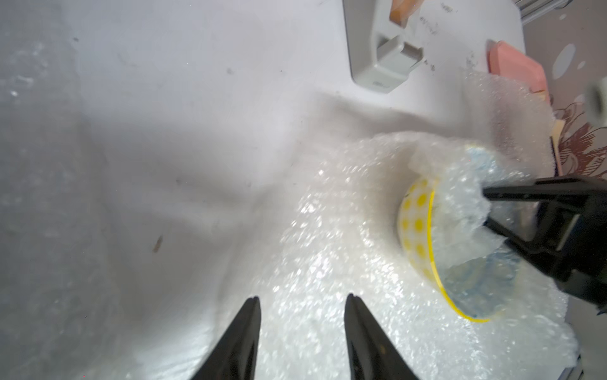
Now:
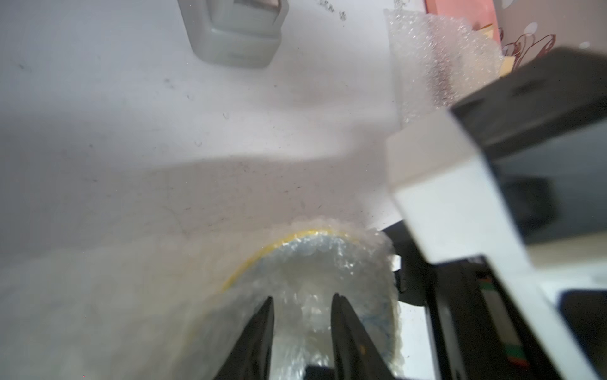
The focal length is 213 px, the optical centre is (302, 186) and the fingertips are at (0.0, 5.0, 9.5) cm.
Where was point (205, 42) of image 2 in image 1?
[365, 73]
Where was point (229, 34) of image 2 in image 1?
[383, 69]
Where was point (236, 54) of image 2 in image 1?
[378, 82]
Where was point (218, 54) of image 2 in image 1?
[368, 82]
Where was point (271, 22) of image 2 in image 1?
[410, 66]
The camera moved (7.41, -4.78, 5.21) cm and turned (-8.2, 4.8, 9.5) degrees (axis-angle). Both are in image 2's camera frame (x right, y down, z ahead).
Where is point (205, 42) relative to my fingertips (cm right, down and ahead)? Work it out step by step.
In image 1: (365, 73)
Lens distortion: small
Corrected for the turn = (365, 73) rotated by (8.2, -4.8, -9.5) degrees = (328, 25)
Shift in x = 328 - 205 = 123 px
Pixels from centre = 328 - 302 = 26 px
Depth = (focal length · move right - pixels from centre · move ahead) / shift = (213 · 7.41 - 26 · 5.21) / 123 = (1578.33 - 135.46) / 123 = 1442.87 / 123 = 11.7 cm
Right of the camera ≈ -5.4 cm
Down from the camera ≈ -7.4 cm
Offset = (right, down, depth) - fingertips = (-5.4, -7.4, 11.7) - (0.0, 5.0, 9.5) = (-5.4, -12.4, 2.2) cm
If I closed now, would that point be between the fingertips? no
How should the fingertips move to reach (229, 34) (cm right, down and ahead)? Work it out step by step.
In image 1: (383, 69)
Lens distortion: small
Corrected for the turn = (383, 69) rotated by (8.2, -4.8, -9.5) degrees = (346, 18)
Shift in x = 346 - 229 = 117 px
Pixels from centre = 346 - 302 = 44 px
Depth = (focal length · move right - pixels from centre · move ahead) / shift = (213 · 7.41 - 44 · 5.21) / 117 = (1578.33 - 229.24) / 117 = 1349.09 / 117 = 11.5 cm
Right of the camera ≈ -3.9 cm
Down from the camera ≈ -7.7 cm
Offset = (right, down, depth) - fingertips = (-3.9, -7.7, 11.5) - (0.0, 5.0, 9.5) = (-3.9, -12.7, 2.0) cm
If I closed now, would that point be between the fingertips? no
